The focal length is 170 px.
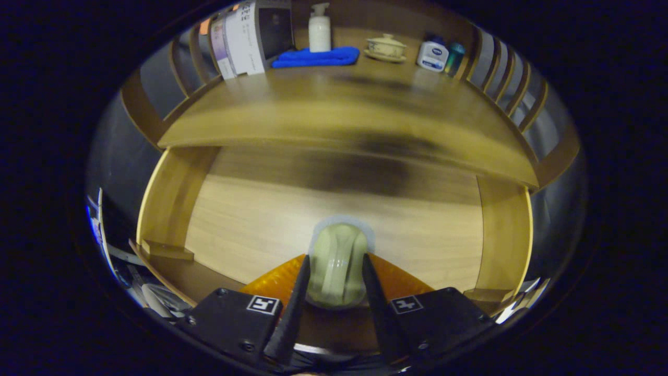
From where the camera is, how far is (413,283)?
81 millimetres

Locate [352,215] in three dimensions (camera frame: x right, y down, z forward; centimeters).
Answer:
(1.5, 3.2, 18.4)

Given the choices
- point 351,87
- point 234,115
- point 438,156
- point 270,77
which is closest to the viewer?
point 438,156

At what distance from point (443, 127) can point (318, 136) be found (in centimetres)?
11.8

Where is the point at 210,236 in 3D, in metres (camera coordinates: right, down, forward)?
(-0.173, 0.072, 0.169)

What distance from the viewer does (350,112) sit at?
12.8cm

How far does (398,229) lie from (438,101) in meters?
0.188

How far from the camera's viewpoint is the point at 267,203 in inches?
7.57

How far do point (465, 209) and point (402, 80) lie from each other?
228 millimetres

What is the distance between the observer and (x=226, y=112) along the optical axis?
0.445 ft

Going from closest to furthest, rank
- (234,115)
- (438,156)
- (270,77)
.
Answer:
(438,156) < (234,115) < (270,77)

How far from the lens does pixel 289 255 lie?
0.163m

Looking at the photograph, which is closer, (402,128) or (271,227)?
(402,128)

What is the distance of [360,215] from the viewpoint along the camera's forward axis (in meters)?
0.184

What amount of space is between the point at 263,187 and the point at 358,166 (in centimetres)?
12.8

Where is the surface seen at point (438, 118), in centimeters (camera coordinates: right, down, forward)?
(10.1, -8.3, 13.3)

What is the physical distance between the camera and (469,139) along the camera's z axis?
0.123 metres

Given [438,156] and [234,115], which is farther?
[234,115]

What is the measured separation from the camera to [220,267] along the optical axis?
0.490 feet

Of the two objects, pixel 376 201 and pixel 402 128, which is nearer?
pixel 402 128

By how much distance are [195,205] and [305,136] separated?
8.84 inches

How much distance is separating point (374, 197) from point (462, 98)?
0.801 ft

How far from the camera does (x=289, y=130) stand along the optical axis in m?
0.118
